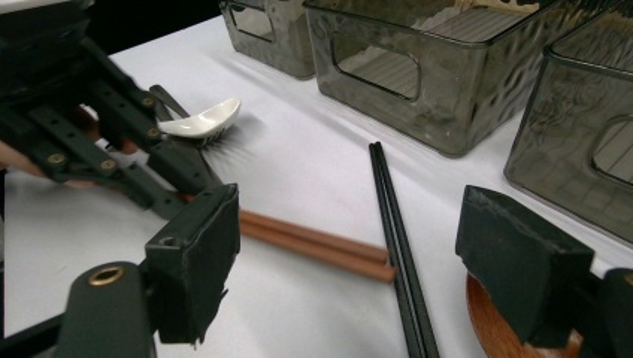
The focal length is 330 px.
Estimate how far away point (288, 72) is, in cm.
33.0
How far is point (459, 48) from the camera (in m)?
0.165
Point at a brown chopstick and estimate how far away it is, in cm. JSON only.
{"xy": [330, 249], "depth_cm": 16.8}
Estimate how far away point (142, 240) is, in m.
0.204
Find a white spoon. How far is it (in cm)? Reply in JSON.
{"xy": [205, 124], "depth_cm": 26.7}
